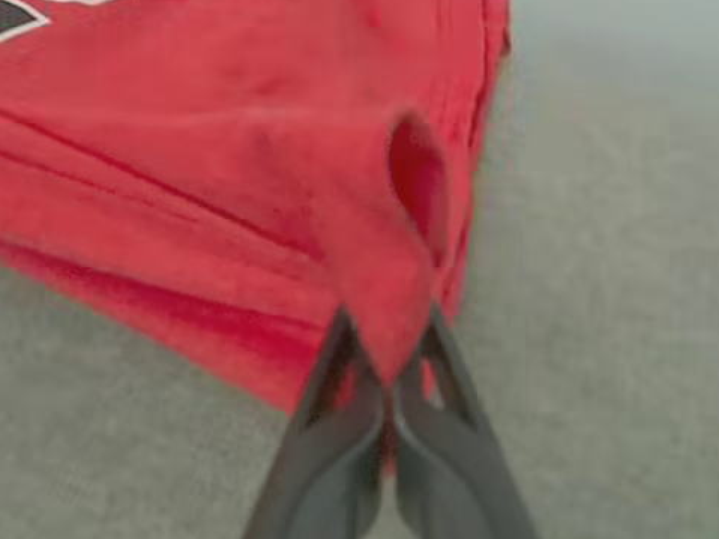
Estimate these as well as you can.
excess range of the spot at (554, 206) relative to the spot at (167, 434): 62 millimeters.
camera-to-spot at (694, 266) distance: 243 millimeters.
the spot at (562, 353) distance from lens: 218 millimeters.
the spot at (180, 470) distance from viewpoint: 188 millimeters.
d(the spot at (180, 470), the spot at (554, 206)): 152 millimeters.
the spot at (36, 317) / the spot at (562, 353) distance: 154 millimeters.
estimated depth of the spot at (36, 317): 214 millimeters.
